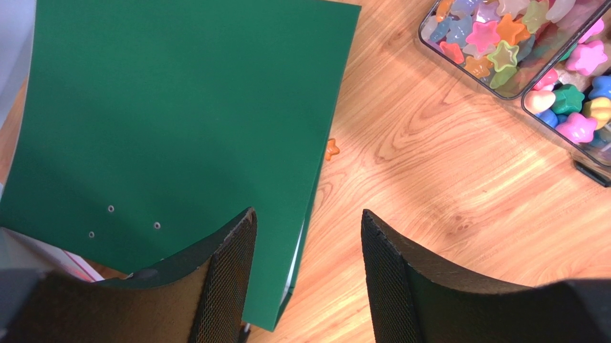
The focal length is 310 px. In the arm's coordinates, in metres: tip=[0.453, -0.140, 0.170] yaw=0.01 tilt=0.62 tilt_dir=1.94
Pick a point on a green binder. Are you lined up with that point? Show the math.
Green binder: pixel (179, 121)
Where the gripper would land, going straight down: (349, 148)
Error right in the image ≈ -0.149 m
Error up in the image ≈ 0.024 m
Image right, in the arm's axes = (cos(yaw), sin(yaw)) = (cos(0.01), sin(0.01)) = (1.000, 0.010)
Image up, in the arm's axes = (-sin(yaw), cos(yaw)) = (-0.010, 1.000)
Move = error right × image right + error up × image up = -0.149 × (1.000, 0.010) + 0.024 × (-0.010, 1.000) = (-0.149, 0.023) m
Target = tip + move = (0.453, -0.140) + (-0.149, 0.023) = (0.304, -0.117) m
Length of the move = √((-0.149)² + 0.023²) = 0.151 m
Lined up (within 0.02 m)? 0.151 ≥ 0.02, so no
